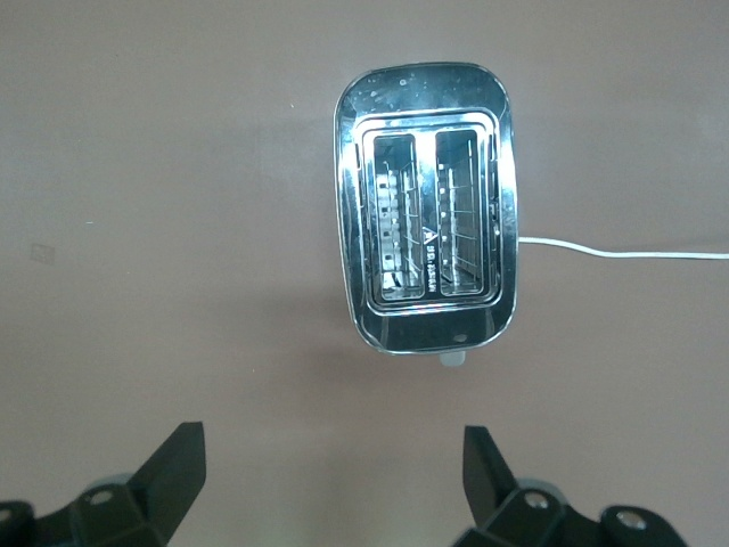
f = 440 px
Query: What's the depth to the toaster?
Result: Around 375 mm
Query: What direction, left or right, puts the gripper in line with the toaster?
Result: Right
